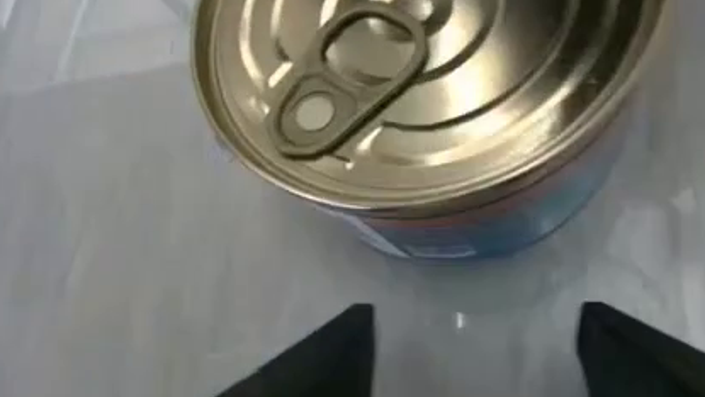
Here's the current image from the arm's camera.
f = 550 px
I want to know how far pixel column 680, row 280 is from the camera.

3.9 in

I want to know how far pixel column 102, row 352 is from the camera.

5.5 in

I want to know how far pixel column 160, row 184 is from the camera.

6.1 in

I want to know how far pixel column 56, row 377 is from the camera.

5.5 in

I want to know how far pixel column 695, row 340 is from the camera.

3.7 in

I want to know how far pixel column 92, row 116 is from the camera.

6.9 in

